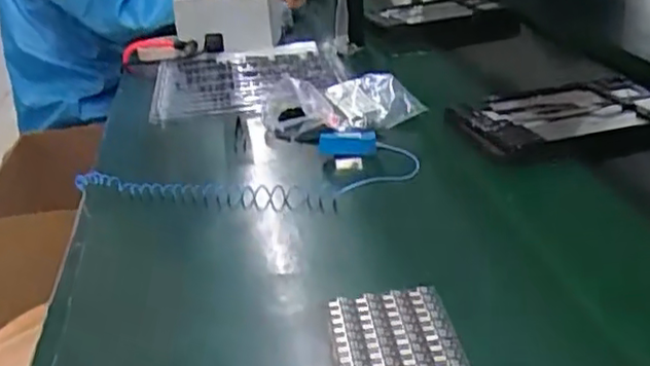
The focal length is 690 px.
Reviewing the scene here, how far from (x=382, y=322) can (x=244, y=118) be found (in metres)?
0.412

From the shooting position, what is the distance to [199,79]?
953mm

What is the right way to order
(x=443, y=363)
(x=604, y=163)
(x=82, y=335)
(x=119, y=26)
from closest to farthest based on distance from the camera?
(x=443, y=363)
(x=82, y=335)
(x=604, y=163)
(x=119, y=26)

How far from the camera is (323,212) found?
633 mm

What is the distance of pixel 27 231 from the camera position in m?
1.000

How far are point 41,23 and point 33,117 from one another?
187 millimetres

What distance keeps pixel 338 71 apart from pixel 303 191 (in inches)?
11.98

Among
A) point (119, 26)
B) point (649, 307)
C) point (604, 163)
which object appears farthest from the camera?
point (119, 26)

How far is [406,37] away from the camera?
1.191 m

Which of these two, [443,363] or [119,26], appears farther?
[119,26]

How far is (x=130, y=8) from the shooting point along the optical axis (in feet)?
3.902

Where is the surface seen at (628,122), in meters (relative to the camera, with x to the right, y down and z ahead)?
(0.323, -0.064, 0.750)

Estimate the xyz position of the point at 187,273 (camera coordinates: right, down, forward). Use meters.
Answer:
(-0.116, 0.077, 0.576)

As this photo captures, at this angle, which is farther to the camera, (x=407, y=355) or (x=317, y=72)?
(x=317, y=72)

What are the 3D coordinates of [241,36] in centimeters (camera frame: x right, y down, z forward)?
(-13.1, -22.9, 106.6)

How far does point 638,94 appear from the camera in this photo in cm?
81.1

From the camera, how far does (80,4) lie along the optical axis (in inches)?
48.68

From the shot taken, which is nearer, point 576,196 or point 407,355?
point 407,355

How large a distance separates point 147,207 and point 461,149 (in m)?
0.331

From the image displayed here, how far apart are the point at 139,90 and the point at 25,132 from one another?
457 millimetres

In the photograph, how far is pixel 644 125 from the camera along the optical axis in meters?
0.746

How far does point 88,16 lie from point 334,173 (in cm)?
76.9

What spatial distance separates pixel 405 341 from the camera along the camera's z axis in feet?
1.495
